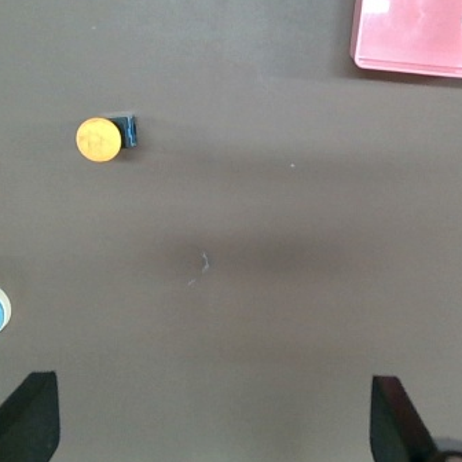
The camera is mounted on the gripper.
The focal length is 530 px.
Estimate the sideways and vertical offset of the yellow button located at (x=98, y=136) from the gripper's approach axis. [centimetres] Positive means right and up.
[-12.3, 7.6]
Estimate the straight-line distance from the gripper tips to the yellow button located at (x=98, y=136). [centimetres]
34.3
